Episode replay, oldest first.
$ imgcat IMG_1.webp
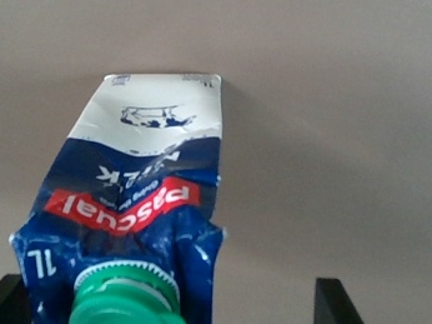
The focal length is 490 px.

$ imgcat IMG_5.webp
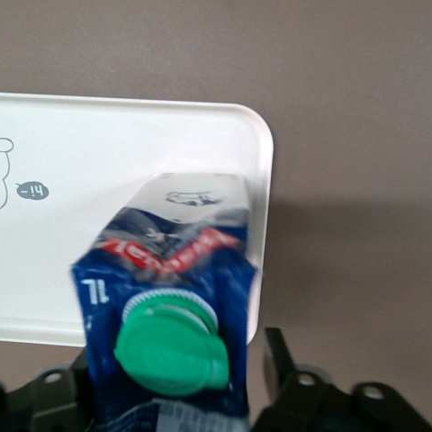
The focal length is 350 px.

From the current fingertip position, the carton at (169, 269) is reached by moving 3 mm to the left, 51 mm up and 57 mm back.
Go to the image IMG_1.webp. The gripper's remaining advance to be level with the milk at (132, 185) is 21 mm.
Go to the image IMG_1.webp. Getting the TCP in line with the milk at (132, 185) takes 17 mm to the left and 30 mm up.
